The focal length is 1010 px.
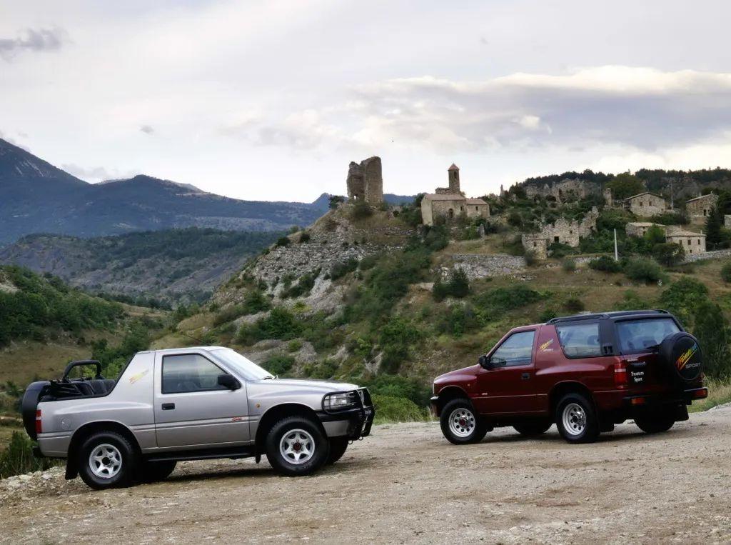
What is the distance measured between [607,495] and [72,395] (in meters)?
7.57

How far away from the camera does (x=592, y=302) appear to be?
62.2 meters

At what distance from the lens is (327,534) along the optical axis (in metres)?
9.42

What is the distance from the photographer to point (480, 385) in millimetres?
16625

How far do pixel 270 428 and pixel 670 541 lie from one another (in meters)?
6.52

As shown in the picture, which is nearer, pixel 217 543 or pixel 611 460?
pixel 217 543

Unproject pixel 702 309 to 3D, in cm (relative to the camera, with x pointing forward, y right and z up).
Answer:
(3731, 1240, -137)

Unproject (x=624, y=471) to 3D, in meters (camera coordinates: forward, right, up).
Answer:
(11.81, 3.03, -2.31)

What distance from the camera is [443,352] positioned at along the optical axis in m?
62.8

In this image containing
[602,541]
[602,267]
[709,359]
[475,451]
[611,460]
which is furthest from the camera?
[602,267]

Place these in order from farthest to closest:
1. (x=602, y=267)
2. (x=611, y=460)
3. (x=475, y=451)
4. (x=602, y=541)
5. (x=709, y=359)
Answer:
1. (x=602, y=267)
2. (x=709, y=359)
3. (x=475, y=451)
4. (x=611, y=460)
5. (x=602, y=541)

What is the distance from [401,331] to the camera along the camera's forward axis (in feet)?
218

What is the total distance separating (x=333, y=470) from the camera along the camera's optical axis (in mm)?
13930

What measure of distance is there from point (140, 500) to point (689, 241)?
70694 mm

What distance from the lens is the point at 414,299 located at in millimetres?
74000

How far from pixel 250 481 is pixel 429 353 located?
50.3m

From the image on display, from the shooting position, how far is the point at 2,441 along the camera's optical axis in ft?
151

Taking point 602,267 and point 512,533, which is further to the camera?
point 602,267

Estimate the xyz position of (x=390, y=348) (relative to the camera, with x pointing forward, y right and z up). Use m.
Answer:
(64.19, 1.56, -4.84)

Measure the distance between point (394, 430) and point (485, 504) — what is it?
10579 millimetres

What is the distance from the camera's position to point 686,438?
1474cm

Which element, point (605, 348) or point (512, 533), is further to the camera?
point (605, 348)

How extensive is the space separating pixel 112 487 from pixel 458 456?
490cm
